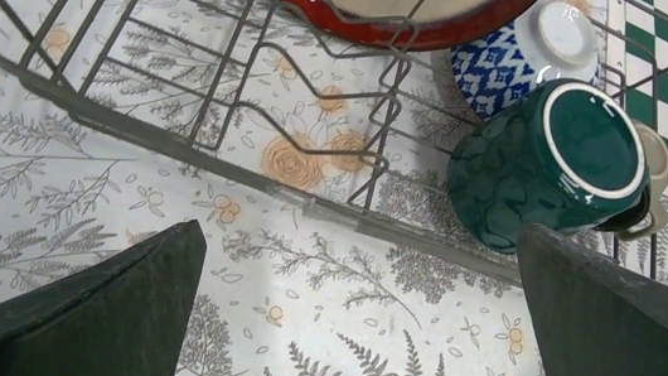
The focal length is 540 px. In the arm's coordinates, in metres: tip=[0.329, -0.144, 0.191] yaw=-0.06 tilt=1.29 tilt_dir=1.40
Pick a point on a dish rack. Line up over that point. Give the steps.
Dish rack: pixel (122, 23)
Where the gripper would land: (242, 315)
Offset right in the image ≈ -0.089 m
Offset up in the image ≈ 0.162 m
Image right, in the arm's axes = (cos(yaw), sin(yaw)) = (cos(-0.06), sin(-0.06)) = (0.998, -0.060)
Image up, in the arm's axes = (-sin(yaw), cos(yaw)) = (0.060, 0.998)
Move = offset right * image right + offset up * image up = -0.089 * (0.998, -0.060) + 0.162 * (0.060, 0.998) = (-0.079, 0.167) m
Goal = tip + move = (0.329, -0.144) + (-0.079, 0.167) = (0.250, 0.023) m
Length of the move = sqrt((-0.079)^2 + 0.167^2) = 0.185 m
Lined up before moving (within 0.02 m)? 0.185 >= 0.02, so no
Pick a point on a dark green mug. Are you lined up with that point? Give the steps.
Dark green mug: pixel (548, 167)
Where the gripper would land: (242, 315)
Offset right in the image ≈ 0.131 m
Offset up in the image ≈ 0.068 m
Image right, in the arm's axes = (cos(yaw), sin(yaw)) = (cos(-0.06), sin(-0.06)) = (0.998, -0.060)
Image up, in the arm's axes = (-sin(yaw), cos(yaw)) = (0.060, 0.998)
Move = offset right * image right + offset up * image up = 0.131 * (0.998, -0.060) + 0.068 * (0.060, 0.998) = (0.135, 0.060) m
Goal = tip + move = (0.329, -0.144) + (0.135, 0.060) = (0.464, -0.084) m
Length of the move = sqrt(0.135^2 + 0.060^2) = 0.148 m
Lined up (within 0.02 m)? 0.148 >= 0.02, so no
